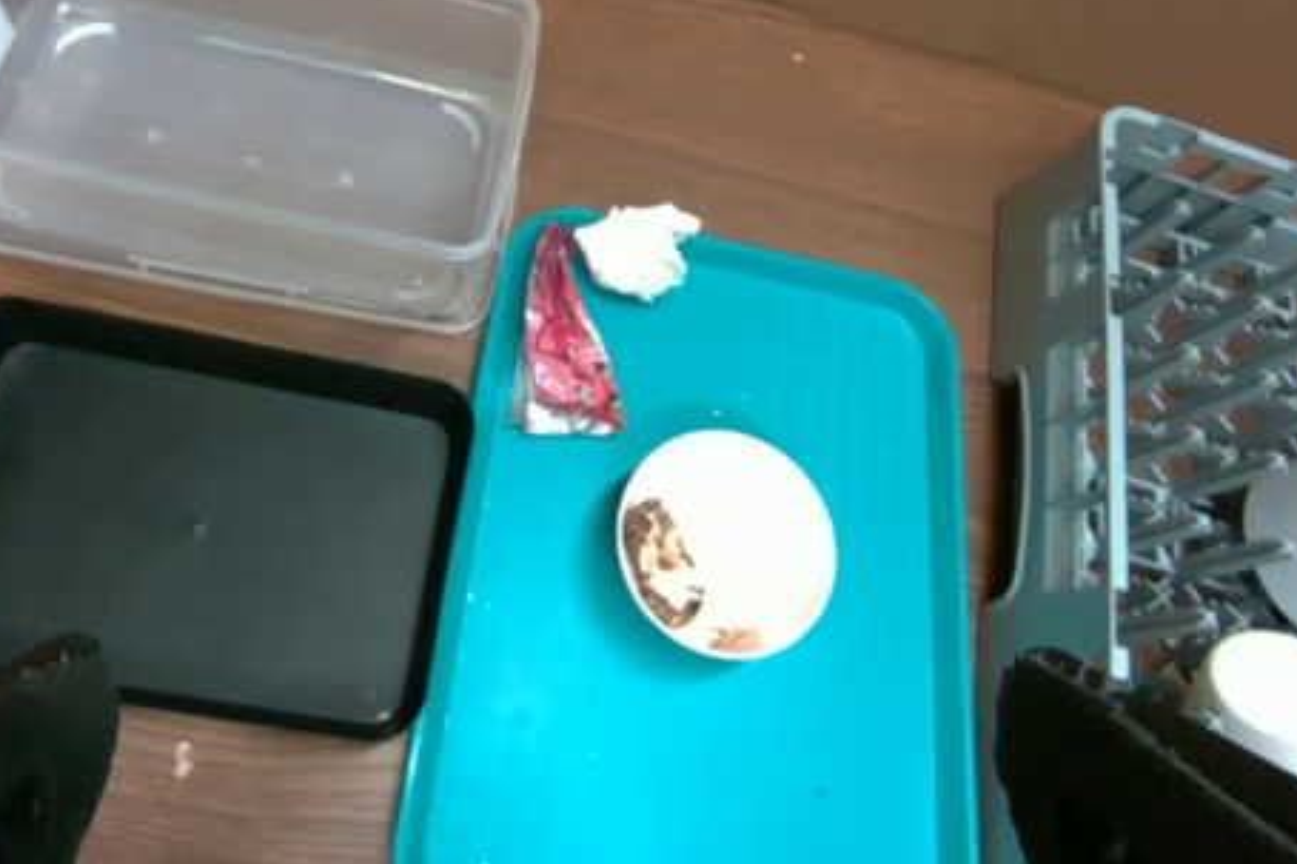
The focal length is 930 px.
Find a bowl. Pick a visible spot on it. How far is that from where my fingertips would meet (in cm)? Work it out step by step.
Where the fingertips would meet: at (552, 684), depth ≈ 9.5 cm
Bowl: at (725, 540), depth ≈ 51.6 cm
Ahead = object depth - fingertip depth = 51.6 - 9.5 = 42.1 cm
Right of the fingertips ≈ 9.2 cm
Down from the fingertips ≈ 6.8 cm
Total distance = √(ahead² + right² + down²) = √(42.1² + 9.2² + 6.8²) = 43.6 cm
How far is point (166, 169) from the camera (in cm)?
55.5
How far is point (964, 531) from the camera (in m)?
0.555
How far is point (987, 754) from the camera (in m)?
0.509
